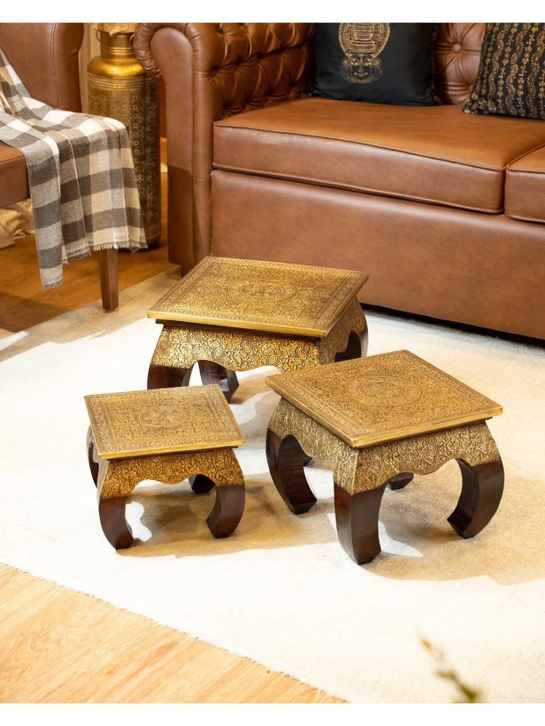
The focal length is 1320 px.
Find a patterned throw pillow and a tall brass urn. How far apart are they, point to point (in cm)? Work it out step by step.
Patterned throw pillow: at (375, 62), depth ≈ 412.2 cm
Tall brass urn: at (133, 111), depth ≈ 427.6 cm
Gap across the image ≈ 78.2 cm
Depth gap = 427.6 − 412.2 = 15.4 cm
Straight-line distance = √(gap across the image² + depth gap²) = √(78.2² + 15.4²) = 79.7 cm
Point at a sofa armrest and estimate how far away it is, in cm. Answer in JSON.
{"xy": [212, 96], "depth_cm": 393.9}
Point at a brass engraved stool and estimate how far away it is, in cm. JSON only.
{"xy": [382, 440], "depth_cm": 275.1}
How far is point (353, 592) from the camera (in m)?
2.810
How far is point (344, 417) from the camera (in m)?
2.801
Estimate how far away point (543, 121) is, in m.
3.980
